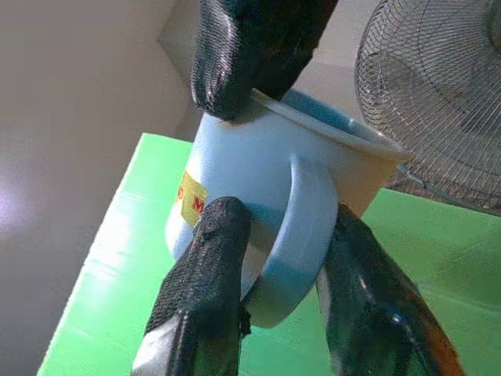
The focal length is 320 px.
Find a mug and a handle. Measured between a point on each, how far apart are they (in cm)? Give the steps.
Mug: at (293, 157), depth ≈ 9.5 cm
Handle: at (296, 258), depth ≈ 7.6 cm
Gap across the image ≈ 2.6 cm
Depth gap = 9.5 - 7.6 = 1.9 cm
Distance = sqrt(gap across the image^2 + depth gap^2) = sqrt(2.6^2 + 1.9^2) = 3.2 cm
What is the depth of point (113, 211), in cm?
38.2
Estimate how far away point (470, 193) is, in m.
0.395
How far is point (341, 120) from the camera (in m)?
0.159
